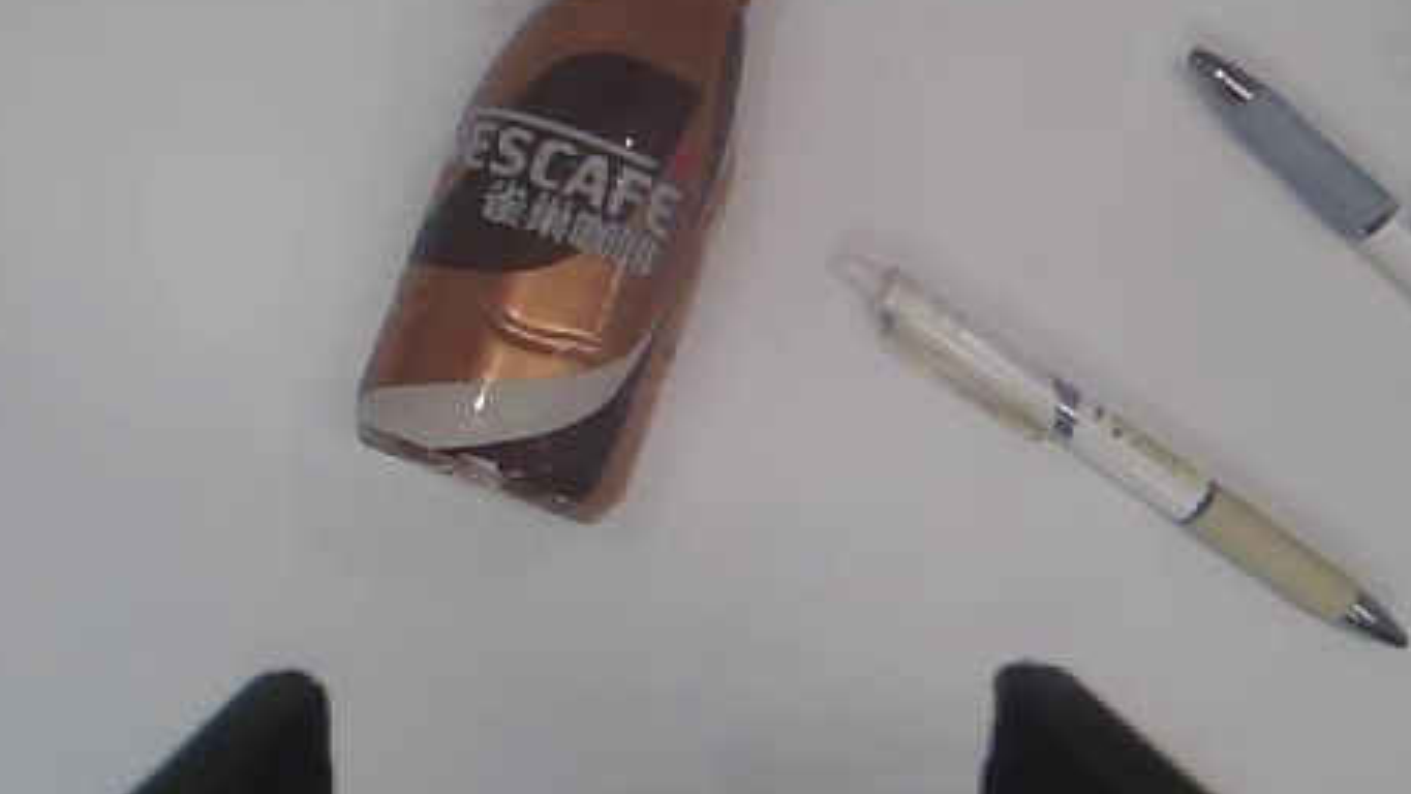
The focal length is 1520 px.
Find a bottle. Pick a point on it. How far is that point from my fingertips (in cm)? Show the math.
Where the fingertips would meet: at (657, 777), depth ≈ 12.0 cm
Bottle: at (525, 342), depth ≈ 28.7 cm
Forward = object depth - fingertip depth = 28.7 - 12.0 = 16.7 cm
Right of the fingertips ≈ -2.2 cm
Down from the fingertips ≈ -3.8 cm
Distance = √(forward² + right² + down²) = √(16.7² + (-2.2)² + (-3.8)²) = 17.3 cm
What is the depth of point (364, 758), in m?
0.34
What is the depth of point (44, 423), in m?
0.34
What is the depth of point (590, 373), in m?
0.29
